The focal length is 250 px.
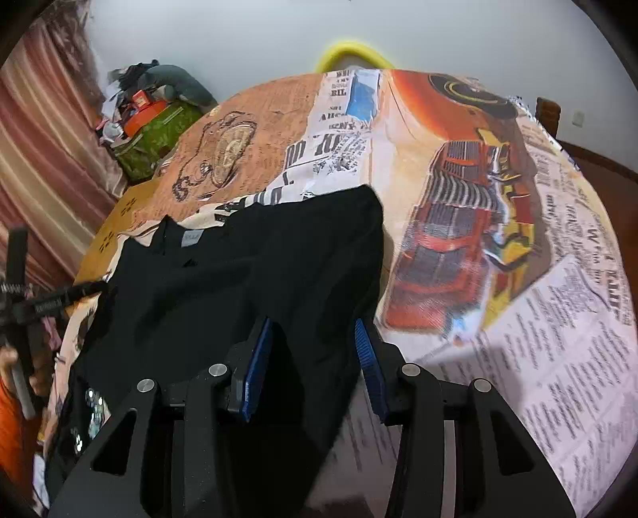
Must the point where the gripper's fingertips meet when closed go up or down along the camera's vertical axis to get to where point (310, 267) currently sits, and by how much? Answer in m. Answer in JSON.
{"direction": "up", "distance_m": 0.035}

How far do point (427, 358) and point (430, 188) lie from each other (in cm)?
10.6

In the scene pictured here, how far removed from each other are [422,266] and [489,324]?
0.160 ft

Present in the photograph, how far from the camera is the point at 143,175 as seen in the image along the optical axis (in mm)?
1278

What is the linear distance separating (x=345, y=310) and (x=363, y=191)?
8.1 centimetres

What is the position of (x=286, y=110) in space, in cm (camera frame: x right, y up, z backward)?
(-4.4, 27.7, -38.2)

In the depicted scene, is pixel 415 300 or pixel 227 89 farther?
pixel 227 89

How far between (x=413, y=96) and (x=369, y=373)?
15.30 inches

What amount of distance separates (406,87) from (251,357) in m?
0.429

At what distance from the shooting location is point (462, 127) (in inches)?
9.21

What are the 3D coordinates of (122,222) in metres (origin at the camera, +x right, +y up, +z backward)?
(-0.548, 0.121, -0.556)

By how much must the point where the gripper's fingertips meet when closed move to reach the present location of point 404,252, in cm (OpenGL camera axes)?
(5.2, 4.3, -0.3)

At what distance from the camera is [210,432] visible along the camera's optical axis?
4.8 cm

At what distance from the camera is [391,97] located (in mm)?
309

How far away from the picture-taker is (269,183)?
0.279 meters

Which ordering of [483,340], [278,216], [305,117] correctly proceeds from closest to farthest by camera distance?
[483,340]
[278,216]
[305,117]

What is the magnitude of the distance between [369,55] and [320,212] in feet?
3.700

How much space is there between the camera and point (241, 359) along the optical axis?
0.267ft

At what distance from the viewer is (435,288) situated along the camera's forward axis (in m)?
0.115

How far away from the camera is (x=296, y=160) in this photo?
26.6cm

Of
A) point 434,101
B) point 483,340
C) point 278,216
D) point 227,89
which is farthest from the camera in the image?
point 227,89

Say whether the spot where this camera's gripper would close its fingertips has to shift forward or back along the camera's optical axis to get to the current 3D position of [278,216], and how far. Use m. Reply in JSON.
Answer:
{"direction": "forward", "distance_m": 0.041}

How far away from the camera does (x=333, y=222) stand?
0.144 meters

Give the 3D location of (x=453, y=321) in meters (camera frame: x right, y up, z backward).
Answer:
(0.069, -0.028, -0.104)

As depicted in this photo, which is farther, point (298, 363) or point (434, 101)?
point (434, 101)

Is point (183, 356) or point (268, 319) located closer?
point (268, 319)

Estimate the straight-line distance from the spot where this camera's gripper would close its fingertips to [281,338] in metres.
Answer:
0.022
